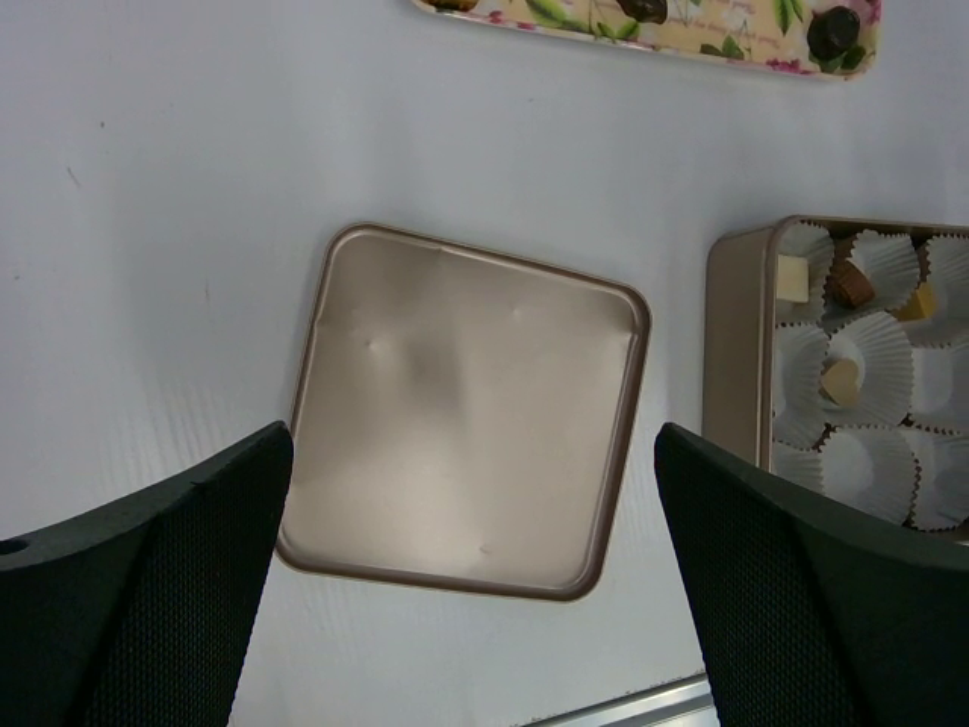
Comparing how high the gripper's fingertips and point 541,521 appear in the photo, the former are higher.
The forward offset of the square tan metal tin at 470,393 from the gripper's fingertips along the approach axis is 4.7 in.
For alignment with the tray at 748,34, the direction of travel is right.
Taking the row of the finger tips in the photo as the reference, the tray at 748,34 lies above it.
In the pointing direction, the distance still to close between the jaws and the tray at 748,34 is 11.8 in.
